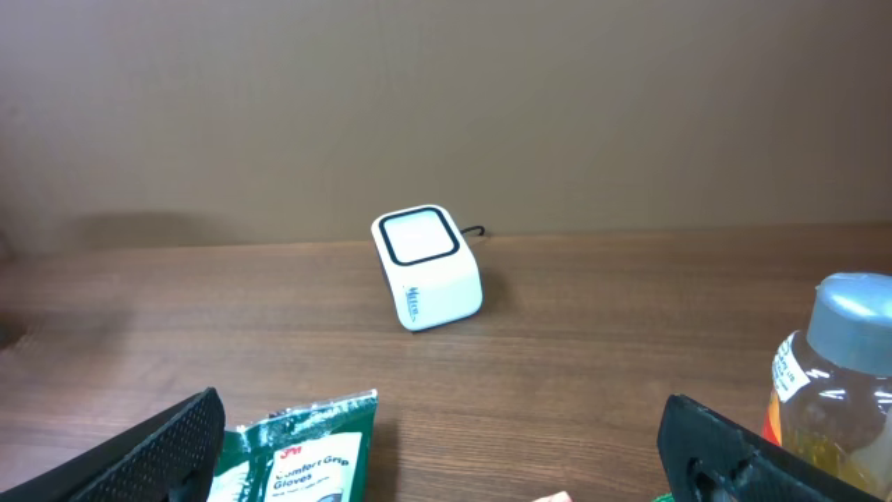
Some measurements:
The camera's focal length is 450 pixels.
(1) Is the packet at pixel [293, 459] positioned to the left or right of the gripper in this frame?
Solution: Left.
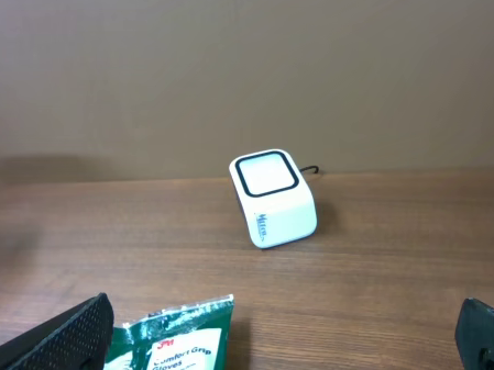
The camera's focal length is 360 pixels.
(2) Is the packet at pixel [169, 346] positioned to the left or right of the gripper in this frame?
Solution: Left.
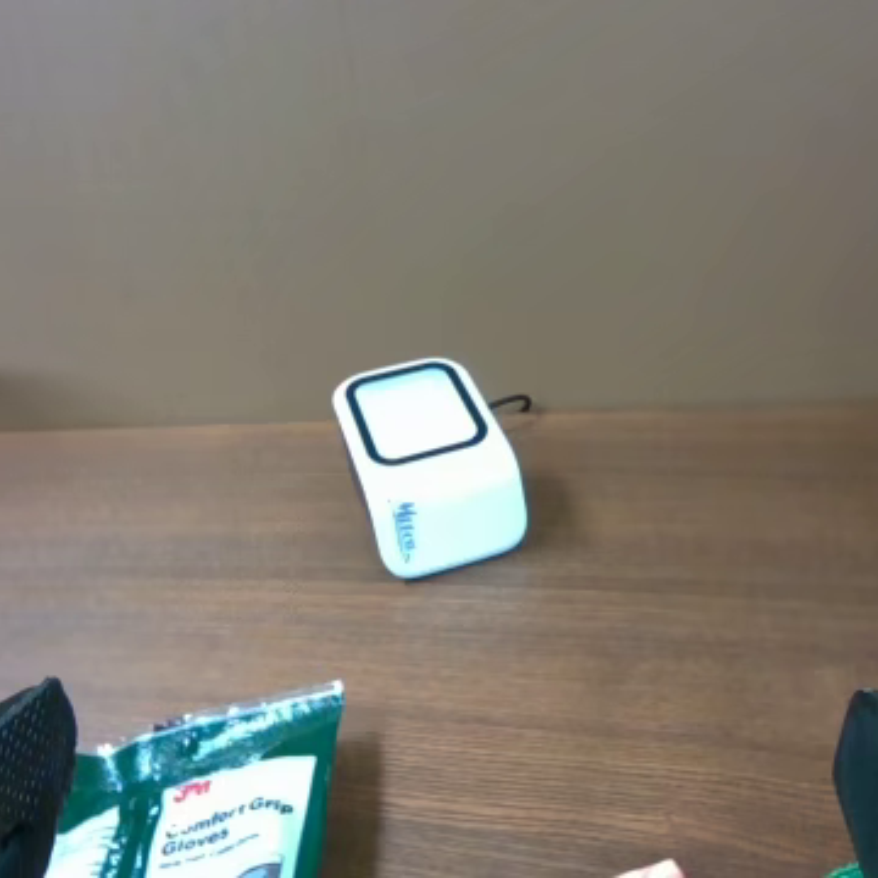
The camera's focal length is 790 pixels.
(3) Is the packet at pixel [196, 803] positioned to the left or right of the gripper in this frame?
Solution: Left.
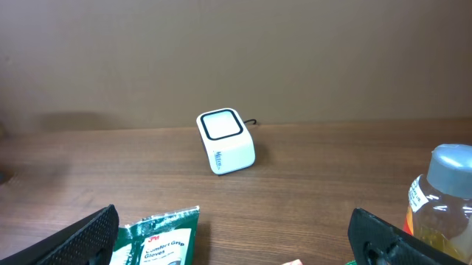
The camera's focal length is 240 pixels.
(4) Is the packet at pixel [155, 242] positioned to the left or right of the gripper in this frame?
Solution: Left.
